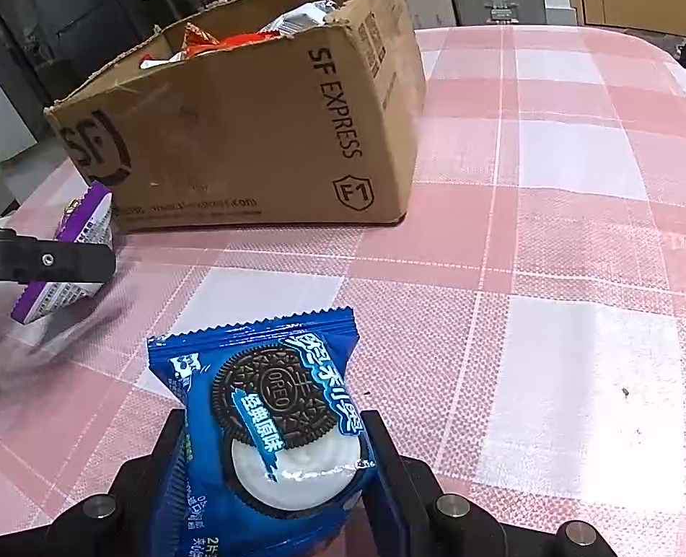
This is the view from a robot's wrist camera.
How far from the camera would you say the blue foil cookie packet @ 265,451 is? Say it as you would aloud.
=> ten centimetres
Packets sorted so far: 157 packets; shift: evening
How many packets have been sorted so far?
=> 157 packets
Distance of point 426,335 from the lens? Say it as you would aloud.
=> eighteen centimetres
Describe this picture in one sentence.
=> Black gripper jaws hold a blue Oreo packet over a pink and white checked tablecloth, with a cardboard box and a purple packet held by another black gripper behind it.
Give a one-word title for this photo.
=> Snacktime
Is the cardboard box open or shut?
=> The box is open at the top.
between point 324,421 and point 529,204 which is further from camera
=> point 529,204
